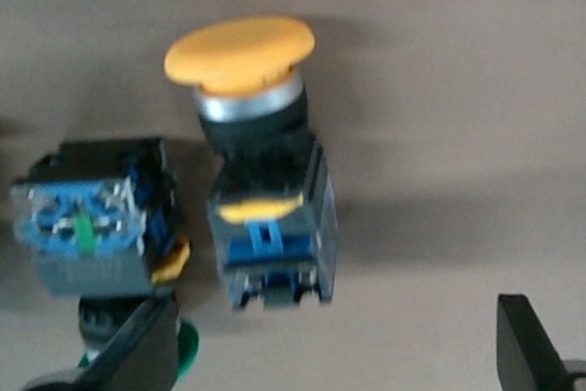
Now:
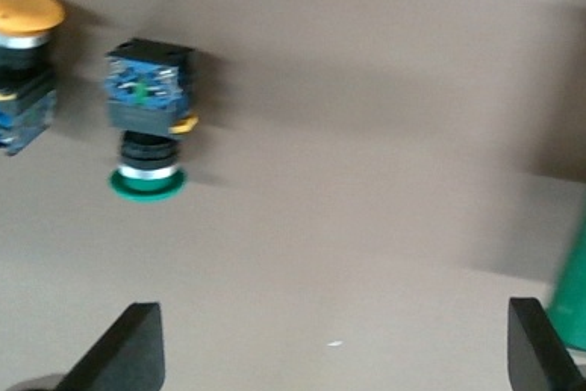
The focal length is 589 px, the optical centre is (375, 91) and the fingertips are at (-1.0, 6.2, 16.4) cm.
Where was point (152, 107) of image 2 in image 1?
[108, 253]
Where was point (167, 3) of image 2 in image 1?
[102, 77]
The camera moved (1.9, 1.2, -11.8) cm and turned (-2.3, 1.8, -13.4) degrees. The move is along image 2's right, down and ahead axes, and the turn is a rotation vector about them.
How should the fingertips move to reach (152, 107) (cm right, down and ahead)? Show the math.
In image 1: (108, 253)
Lens distortion: small
With the camera's turn undone = (108, 253) rotated by (2.3, -1.8, 13.4) degrees = (60, 162)
Parallax in x = 60 − 152 = -92 px
Pixels from centre = 60 − 375 = -315 px
Depth = (focal length × move right − pixels from centre × move ahead) / parallax = (589 × 1.9 − (-315) × (-11.8)) / (-92) = (1119.1 − 3717) / (-92) = -2597.9 / (-92) = 28.2 cm
Right of the camera = (x − centre x) × depth / focal length = (152 − 375) × 28.2 / 589 = -10.7 cm
Down from the camera = (y − centre y) × depth / focal length = (107 − 91) × 28.2 / 589 = 0.8 cm
From the fingertips = (right, down, depth) − fingertips = (-10.7, 0.8, 28.2) − (-1.0, 6.2, 16.4) = (-9.7, -5.4, 11.8) cm
Between the fingers? no
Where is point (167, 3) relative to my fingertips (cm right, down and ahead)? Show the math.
In image 1: (102, 77)
Lens distortion: small
With the camera's turn undone = (102, 77) rotated by (2.3, -1.8, 13.4) degrees = (92, -13)
Parallax in x = 92 − 167 = -75 px
Pixels from centre = 92 − 375 = -283 px
Depth = (focal length × move right − pixels from centre × move ahead) / parallax = (589 × 1.9 − (-283) × (-11.8)) / (-75) = (1119.1 − 3339.4) / (-75) = -2220.3 / (-75) = 29.6 cm
Right of the camera = (x − centre x) × depth / focal length = (167 − 375) × 29.6 / 589 = -10.5 cm
Down from the camera = (y − centre y) × depth / focal length = (3 − 91) × 29.6 / 589 = -4.4 cm
From the fingertips = (right, down, depth) − fingertips = (-10.5, -4.4, 29.6) − (-1.0, 6.2, 16.4) = (-9.5, -10.6, 13.2) cm
Between the fingers? no
